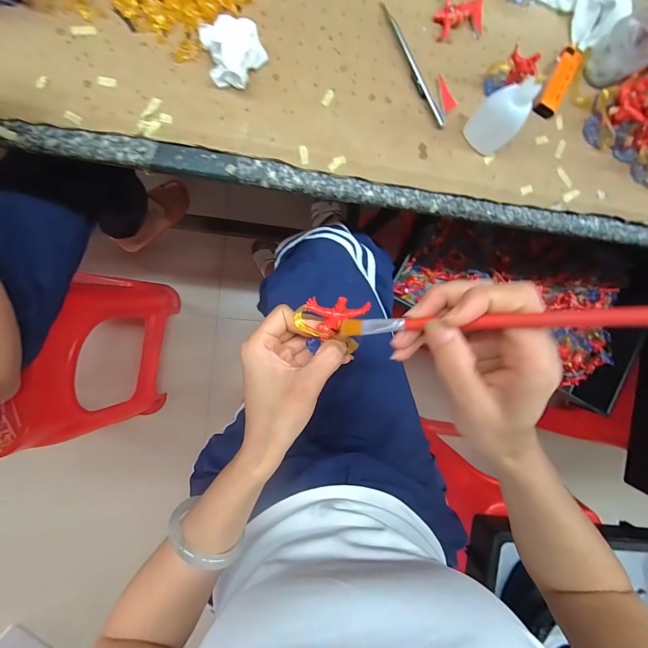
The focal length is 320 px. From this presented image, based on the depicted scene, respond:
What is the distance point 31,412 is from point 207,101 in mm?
582

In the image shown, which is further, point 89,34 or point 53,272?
point 53,272

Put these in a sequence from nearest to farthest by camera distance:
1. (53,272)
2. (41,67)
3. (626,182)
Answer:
(41,67) < (626,182) < (53,272)

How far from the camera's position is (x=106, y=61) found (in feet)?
0.988

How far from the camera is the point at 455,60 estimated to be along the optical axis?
1.138 ft

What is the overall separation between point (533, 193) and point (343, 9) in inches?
11.17

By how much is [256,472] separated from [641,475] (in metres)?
0.826

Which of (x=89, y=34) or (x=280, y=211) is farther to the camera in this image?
(x=280, y=211)

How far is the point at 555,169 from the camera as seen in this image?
0.362 m

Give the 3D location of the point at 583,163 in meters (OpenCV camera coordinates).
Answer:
(0.302, -0.187, 0.367)

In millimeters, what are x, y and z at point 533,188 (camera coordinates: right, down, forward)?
(237, -153, 357)

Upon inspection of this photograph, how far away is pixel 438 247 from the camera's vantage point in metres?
0.562

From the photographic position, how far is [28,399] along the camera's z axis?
534 millimetres

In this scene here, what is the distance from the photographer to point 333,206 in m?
0.919

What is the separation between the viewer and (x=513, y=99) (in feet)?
0.946

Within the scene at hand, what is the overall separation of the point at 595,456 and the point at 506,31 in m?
1.463

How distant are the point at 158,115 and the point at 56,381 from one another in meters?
0.522

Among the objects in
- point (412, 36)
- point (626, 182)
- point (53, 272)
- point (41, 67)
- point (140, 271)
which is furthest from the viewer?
point (140, 271)

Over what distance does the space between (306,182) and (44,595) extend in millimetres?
2028

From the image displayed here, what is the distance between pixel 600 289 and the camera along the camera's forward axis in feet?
2.019

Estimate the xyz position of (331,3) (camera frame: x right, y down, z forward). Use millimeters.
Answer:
(8, -335, 330)

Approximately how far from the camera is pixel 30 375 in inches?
20.99

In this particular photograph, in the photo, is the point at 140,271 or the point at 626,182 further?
the point at 140,271
